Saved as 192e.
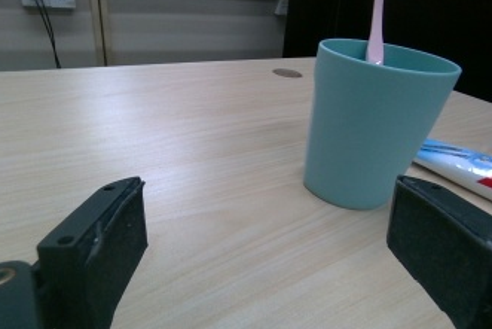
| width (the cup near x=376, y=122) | 2.8 inches. |
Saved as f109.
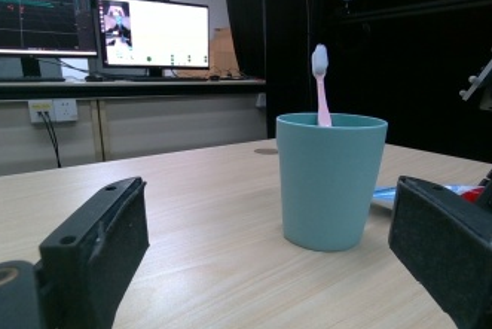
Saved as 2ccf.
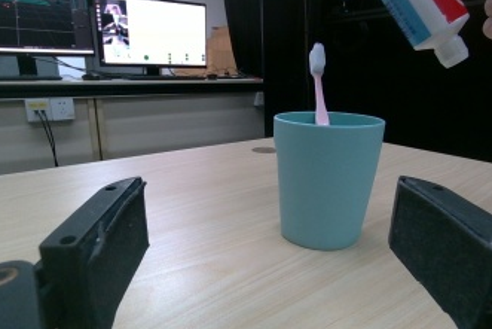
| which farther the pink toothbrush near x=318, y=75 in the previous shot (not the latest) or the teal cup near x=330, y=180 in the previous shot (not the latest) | The pink toothbrush. |
